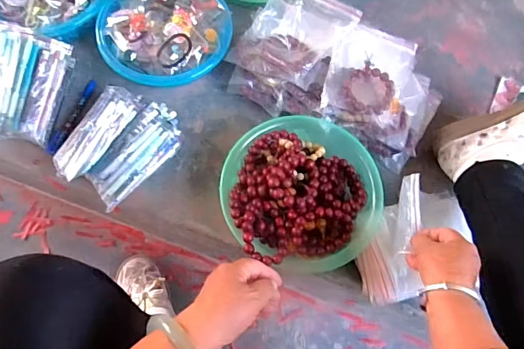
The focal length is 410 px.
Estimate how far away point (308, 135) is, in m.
0.592
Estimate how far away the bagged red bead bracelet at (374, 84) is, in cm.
68.2
